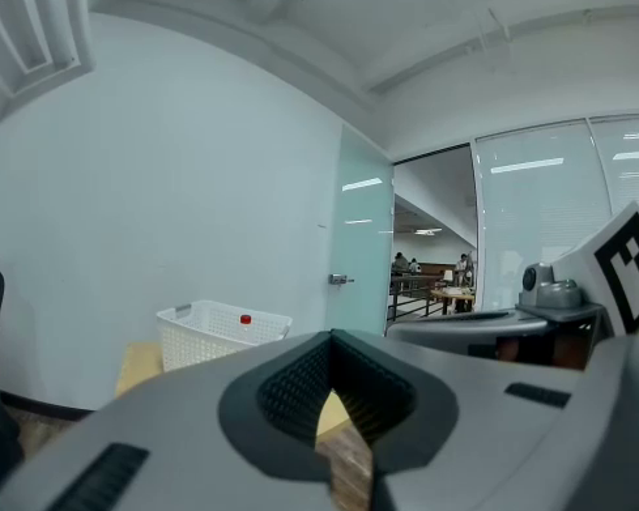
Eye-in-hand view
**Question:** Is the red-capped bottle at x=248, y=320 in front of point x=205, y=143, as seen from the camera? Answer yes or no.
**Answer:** yes

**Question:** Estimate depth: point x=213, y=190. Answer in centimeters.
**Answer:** 106.2 centimeters

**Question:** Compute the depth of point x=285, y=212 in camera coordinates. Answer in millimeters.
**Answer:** 1379 millimeters

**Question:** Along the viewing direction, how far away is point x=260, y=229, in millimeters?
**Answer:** 1274 millimeters

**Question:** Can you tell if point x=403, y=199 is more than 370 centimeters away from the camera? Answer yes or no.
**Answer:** no

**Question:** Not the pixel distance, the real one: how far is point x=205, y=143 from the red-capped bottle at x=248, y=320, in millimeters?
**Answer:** 1068 millimeters

